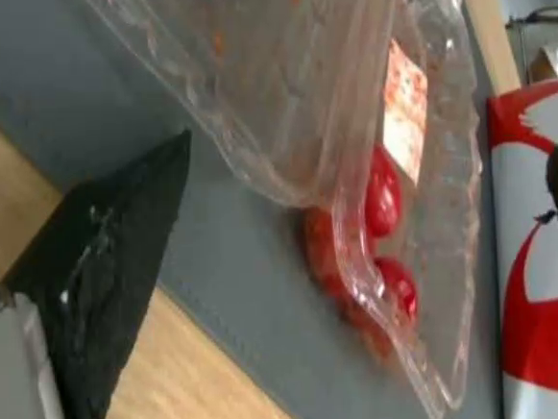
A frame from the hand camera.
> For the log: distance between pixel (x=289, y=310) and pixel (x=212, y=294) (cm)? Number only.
3.3
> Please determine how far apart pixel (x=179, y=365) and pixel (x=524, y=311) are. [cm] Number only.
29.5
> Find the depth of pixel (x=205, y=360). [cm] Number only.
12.6
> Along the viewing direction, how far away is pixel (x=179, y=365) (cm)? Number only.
11.9
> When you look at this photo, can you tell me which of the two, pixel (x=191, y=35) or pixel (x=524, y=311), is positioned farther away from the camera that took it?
pixel (x=524, y=311)
